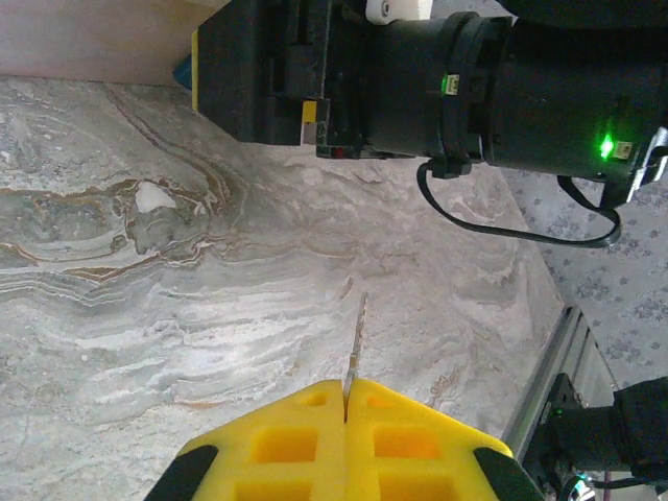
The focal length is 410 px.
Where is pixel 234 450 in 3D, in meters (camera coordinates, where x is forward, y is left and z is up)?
(0.063, 0.016, -0.031)

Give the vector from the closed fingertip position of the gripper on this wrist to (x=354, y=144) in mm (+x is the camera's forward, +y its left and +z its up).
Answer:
(87, -5, 82)

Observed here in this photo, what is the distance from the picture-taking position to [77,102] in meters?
0.212

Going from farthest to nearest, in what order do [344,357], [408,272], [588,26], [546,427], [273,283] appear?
1. [546,427]
2. [408,272]
3. [344,357]
4. [273,283]
5. [588,26]

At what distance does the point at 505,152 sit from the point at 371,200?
22.2 centimetres

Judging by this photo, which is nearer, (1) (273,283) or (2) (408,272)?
(1) (273,283)

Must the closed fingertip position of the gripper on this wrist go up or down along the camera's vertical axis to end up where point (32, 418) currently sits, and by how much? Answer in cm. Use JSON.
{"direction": "down", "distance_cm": 2.9}

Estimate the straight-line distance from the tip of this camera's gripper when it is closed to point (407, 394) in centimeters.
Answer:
24.0

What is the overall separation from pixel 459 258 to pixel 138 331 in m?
0.348

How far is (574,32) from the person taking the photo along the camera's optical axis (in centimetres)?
12.8

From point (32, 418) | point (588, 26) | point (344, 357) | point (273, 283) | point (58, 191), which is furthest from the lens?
point (344, 357)

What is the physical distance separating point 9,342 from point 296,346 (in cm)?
14.4

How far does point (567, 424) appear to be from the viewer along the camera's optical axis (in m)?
0.440

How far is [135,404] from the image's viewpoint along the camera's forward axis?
18.2cm

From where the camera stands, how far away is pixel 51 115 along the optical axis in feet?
0.658

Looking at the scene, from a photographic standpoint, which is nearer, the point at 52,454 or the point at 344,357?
the point at 52,454

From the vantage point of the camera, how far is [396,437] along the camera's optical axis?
2.82 inches

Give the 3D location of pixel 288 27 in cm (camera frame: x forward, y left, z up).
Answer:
(15.7, 1.9, 8.6)

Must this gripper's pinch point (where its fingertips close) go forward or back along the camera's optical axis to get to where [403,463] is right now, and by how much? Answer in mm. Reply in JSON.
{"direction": "back", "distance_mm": 33}

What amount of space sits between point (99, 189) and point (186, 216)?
1.80 inches

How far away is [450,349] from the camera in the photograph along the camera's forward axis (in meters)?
0.378

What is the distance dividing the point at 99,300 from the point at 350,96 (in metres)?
0.145

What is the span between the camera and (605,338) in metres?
0.697

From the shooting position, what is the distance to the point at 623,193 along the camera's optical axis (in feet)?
0.468

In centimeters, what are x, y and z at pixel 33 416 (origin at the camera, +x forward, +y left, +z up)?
(15.7, 11.8, -6.4)

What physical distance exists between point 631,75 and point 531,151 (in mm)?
35
